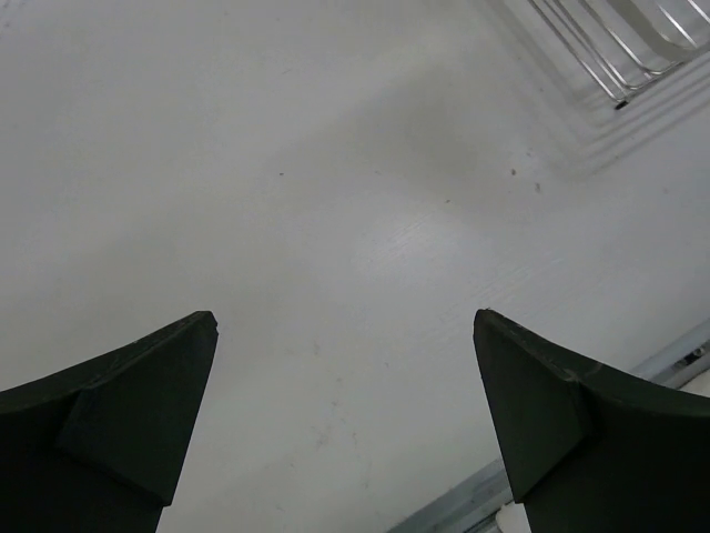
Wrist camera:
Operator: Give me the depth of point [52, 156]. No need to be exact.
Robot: 43 cm
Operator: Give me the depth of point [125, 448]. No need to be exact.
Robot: 9 cm
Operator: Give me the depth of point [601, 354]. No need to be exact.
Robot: 38 cm
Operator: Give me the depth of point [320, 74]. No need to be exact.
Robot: 44 cm
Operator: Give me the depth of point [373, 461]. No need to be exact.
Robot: 37 cm
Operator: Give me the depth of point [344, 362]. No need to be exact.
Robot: 38 cm
